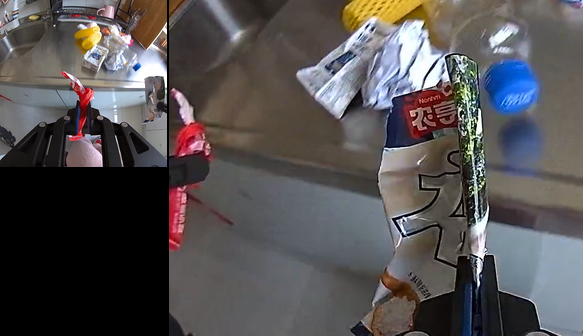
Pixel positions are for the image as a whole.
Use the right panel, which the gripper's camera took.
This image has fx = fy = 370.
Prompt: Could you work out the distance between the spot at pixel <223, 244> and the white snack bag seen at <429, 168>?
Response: The straight-line distance between the spot at pixel <223, 244> and the white snack bag seen at <429, 168> is 152.0 cm.

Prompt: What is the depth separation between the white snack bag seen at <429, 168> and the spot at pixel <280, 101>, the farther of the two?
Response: The camera's distance to the spot at pixel <280, 101> is greater than its distance to the white snack bag seen at <429, 168> by 20.5 cm.

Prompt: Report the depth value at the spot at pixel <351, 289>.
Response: The range from the camera to the spot at pixel <351, 289> is 109.6 cm.

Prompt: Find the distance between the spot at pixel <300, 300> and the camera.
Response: From the lens, the spot at pixel <300, 300> is about 115.7 cm away.

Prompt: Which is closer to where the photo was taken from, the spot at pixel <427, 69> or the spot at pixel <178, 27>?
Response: Depth-wise, of the spot at pixel <427, 69> and the spot at pixel <178, 27>, the nearer is the spot at pixel <427, 69>.

